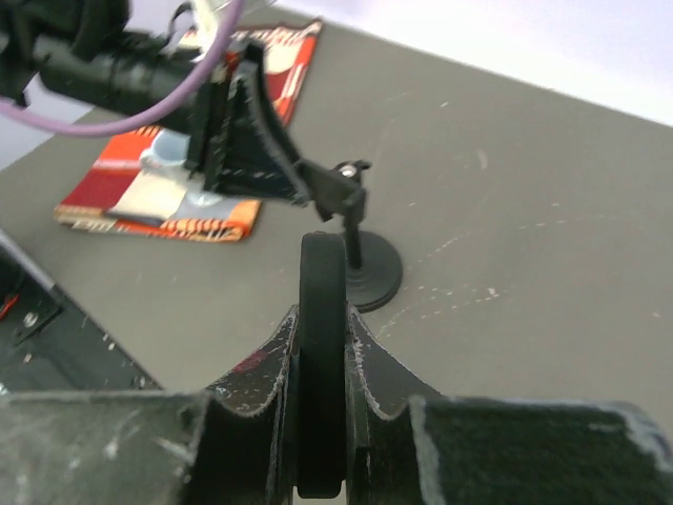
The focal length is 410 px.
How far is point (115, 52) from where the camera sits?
0.895 feet

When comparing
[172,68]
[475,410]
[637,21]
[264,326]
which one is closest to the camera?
[475,410]

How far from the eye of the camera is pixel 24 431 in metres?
0.035

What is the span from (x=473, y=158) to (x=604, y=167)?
17.5 cm

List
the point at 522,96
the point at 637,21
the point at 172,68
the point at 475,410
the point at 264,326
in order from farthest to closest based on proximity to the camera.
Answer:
the point at 522,96 → the point at 637,21 → the point at 264,326 → the point at 172,68 → the point at 475,410

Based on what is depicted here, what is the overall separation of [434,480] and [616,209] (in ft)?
1.992

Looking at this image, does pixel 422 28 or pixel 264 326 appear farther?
pixel 422 28

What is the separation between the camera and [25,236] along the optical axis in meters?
0.607

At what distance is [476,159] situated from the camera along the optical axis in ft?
1.962

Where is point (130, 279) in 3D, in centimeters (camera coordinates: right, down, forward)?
(-27.3, 3.1, 54.4)

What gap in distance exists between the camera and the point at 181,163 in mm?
515

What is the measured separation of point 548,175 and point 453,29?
13.33 inches

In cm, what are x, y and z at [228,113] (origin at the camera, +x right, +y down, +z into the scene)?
(-7.4, -9.8, 28.3)

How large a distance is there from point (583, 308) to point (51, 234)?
0.721 metres

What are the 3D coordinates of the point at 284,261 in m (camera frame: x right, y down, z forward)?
(-0.067, 0.007, 0.535)

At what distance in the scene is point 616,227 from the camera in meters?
0.510

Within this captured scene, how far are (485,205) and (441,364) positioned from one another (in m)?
0.231

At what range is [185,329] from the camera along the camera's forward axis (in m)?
0.495

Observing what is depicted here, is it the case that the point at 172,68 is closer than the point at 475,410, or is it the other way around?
the point at 475,410

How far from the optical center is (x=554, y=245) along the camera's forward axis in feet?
1.657

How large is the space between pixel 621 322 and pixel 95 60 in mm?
541

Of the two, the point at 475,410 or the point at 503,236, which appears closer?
the point at 475,410

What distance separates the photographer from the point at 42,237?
1.977ft
